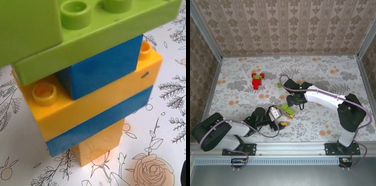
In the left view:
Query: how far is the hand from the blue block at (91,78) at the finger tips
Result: 1.8 inches
